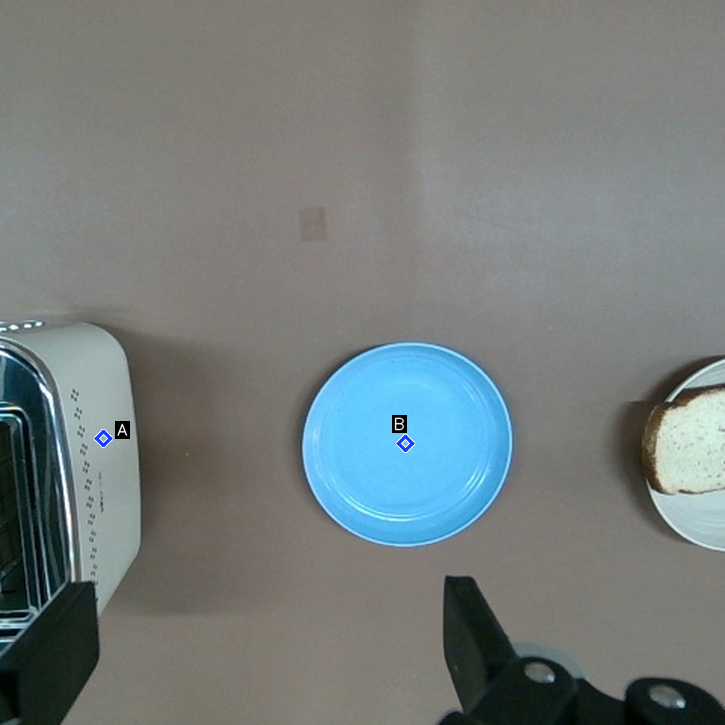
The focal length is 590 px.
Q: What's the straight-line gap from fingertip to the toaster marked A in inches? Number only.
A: 12.9
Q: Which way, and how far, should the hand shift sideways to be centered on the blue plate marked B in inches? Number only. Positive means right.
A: 4.0
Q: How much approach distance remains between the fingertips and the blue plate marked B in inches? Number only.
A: 15.8
